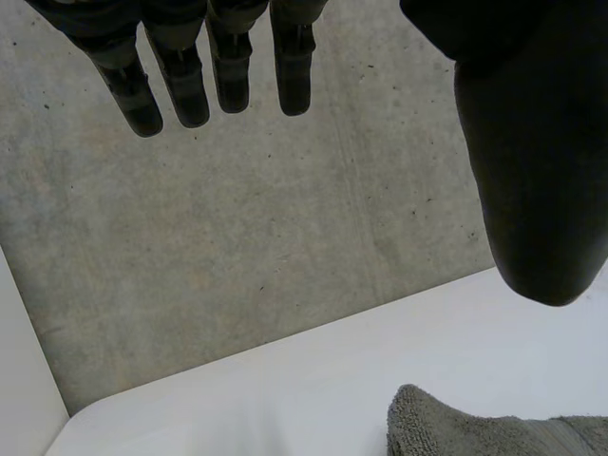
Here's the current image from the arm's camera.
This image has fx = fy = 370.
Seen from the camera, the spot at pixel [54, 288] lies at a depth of 59.2 cm.
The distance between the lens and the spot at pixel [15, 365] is 51.7 cm.
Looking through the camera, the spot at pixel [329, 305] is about 68.8 cm away.
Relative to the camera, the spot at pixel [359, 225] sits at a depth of 68.3 cm.
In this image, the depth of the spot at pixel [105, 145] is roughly 58.3 cm.
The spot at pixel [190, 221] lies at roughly 62.1 cm from the camera.
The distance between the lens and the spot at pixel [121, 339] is 62.1 cm.
